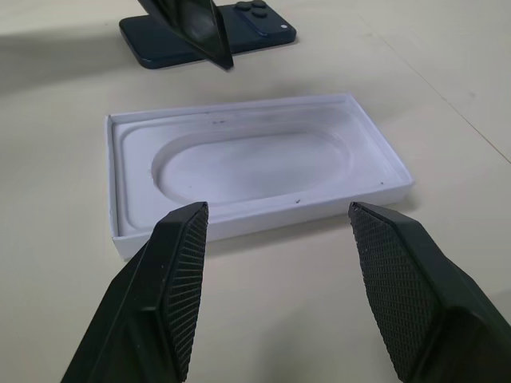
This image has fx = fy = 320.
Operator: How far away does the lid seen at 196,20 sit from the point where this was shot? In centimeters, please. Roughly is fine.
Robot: around 15 cm
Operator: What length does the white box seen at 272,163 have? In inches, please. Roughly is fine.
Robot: around 7 in
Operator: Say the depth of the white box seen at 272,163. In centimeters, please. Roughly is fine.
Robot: around 21 cm
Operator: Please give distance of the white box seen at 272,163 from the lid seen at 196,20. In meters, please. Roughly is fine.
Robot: around 0.10 m
